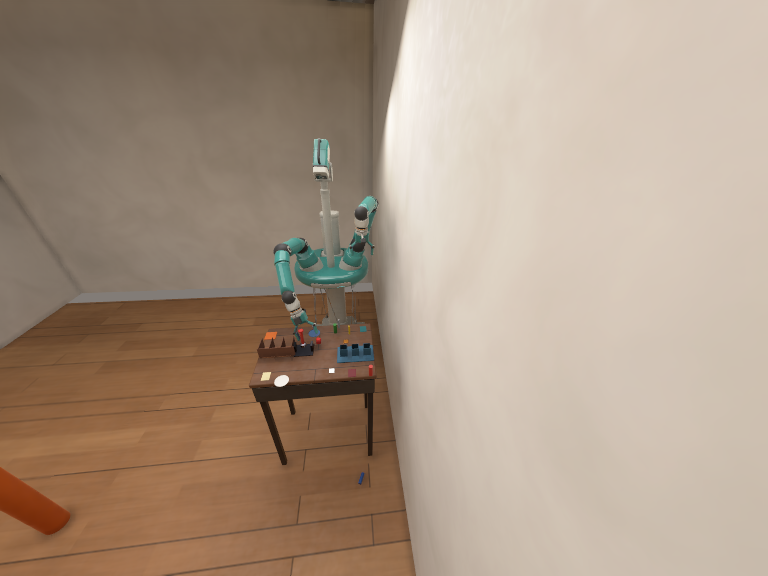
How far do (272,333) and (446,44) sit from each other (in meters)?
1.458

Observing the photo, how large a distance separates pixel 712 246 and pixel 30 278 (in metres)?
4.467

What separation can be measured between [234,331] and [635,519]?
9.886 ft

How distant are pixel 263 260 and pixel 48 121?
6.605 ft

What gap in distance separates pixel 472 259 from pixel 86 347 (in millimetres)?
3523

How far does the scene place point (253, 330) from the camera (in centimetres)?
273.2

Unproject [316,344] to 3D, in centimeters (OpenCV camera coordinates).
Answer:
(-37.0, 31.0, 148.9)

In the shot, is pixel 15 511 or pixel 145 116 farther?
pixel 145 116

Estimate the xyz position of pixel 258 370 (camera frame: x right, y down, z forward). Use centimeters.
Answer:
(-61.5, 40.4, 133.0)

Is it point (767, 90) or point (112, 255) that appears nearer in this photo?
point (767, 90)

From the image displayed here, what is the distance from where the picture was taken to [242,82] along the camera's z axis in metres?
2.321

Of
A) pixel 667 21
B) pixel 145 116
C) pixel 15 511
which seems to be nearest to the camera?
pixel 667 21

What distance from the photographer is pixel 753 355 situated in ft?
0.564

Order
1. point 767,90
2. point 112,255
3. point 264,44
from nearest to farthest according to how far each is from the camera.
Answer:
point 767,90, point 264,44, point 112,255

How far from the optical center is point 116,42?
2105 millimetres

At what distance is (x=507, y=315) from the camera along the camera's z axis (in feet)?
1.463

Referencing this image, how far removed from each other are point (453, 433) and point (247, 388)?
1.969m

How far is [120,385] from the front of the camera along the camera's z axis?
2153 millimetres

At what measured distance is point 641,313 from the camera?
0.781 ft

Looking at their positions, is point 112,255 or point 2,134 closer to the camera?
point 2,134

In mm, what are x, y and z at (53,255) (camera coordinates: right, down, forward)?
(-3516, -346, 2889)

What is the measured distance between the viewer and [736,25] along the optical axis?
0.174 metres

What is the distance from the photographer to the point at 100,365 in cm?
231.2
